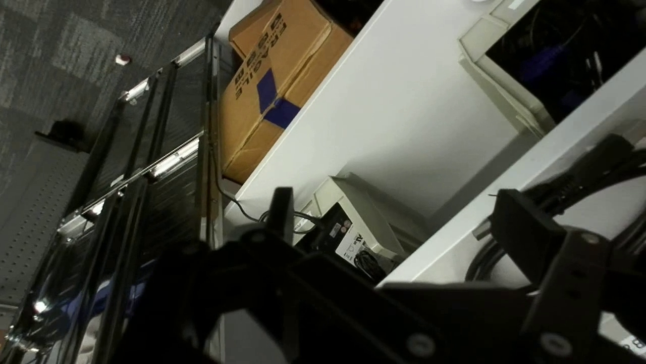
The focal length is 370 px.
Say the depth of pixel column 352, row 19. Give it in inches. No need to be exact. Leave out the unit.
25
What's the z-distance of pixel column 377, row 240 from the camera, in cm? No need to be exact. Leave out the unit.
47
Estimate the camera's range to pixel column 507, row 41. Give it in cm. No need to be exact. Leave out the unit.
45
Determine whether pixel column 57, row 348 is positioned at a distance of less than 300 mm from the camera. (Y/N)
N
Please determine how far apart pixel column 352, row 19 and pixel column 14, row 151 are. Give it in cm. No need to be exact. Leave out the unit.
184
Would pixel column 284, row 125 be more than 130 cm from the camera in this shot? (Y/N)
N
